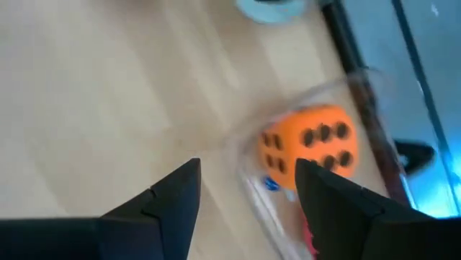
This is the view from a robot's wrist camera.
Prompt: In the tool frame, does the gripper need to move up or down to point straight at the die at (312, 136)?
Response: Down

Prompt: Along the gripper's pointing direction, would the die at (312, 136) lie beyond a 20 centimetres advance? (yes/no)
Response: No

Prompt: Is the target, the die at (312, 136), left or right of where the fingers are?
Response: Right

